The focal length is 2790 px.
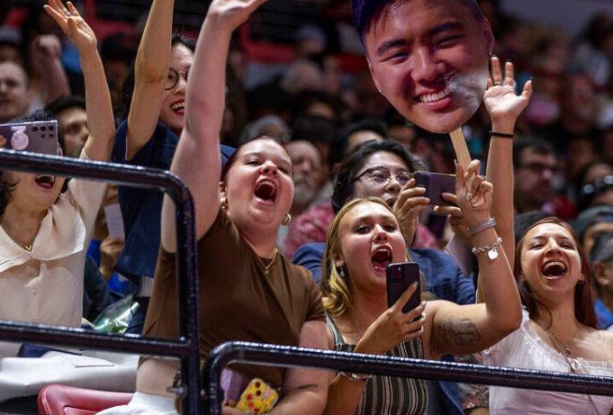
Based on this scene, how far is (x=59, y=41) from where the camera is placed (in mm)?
13678

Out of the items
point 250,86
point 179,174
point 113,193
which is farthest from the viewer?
point 250,86

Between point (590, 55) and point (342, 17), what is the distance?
3851mm

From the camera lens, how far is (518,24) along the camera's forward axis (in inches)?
847

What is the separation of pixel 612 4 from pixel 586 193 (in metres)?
10.3

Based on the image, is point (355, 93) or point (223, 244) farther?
point (355, 93)

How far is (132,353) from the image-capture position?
5568mm

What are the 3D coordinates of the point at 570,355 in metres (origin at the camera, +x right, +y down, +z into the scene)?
(0.75, 0.42, 7.96)

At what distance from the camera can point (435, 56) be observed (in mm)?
7465

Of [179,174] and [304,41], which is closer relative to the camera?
[179,174]

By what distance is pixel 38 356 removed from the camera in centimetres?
808

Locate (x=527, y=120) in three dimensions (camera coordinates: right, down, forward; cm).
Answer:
(137, -54, 1735)

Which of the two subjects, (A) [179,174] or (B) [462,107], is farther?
(B) [462,107]

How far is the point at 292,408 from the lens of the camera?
6.45 meters

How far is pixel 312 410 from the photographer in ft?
21.4

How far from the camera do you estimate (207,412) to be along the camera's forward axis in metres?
5.63

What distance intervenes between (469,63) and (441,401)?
1542 millimetres

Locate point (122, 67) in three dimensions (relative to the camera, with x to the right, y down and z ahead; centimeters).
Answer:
(-88, -68, 1342)

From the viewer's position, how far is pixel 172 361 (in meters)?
6.28

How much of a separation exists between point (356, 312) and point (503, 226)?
1.55 ft

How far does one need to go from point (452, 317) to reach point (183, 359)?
6.67ft

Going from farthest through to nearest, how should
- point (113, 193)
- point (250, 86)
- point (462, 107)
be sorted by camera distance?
1. point (250, 86)
2. point (113, 193)
3. point (462, 107)

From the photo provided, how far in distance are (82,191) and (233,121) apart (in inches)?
174
